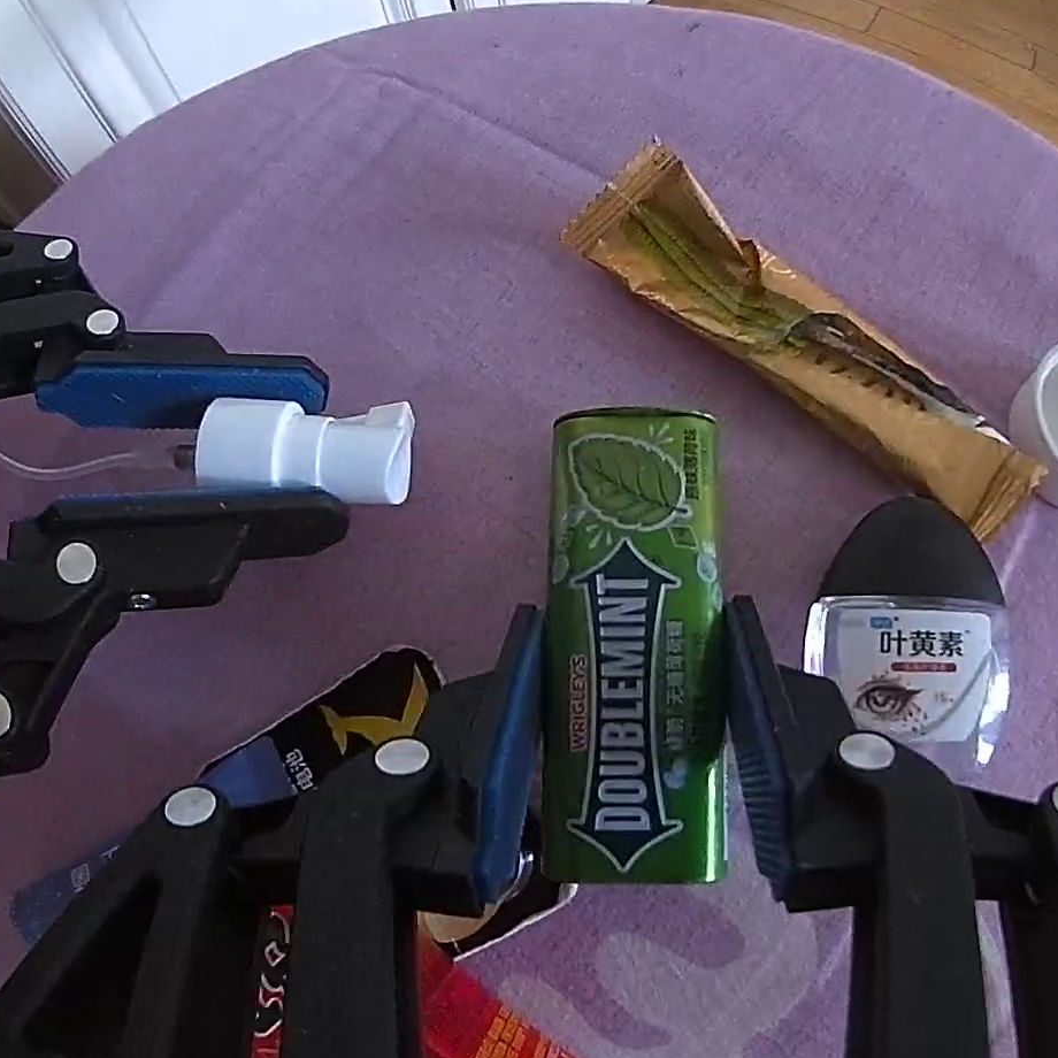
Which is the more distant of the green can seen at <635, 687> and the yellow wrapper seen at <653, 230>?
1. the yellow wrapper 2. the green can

1

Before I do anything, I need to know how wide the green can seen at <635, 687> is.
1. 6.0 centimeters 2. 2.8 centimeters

2

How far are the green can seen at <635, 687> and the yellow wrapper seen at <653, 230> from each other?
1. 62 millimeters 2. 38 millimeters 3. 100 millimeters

3

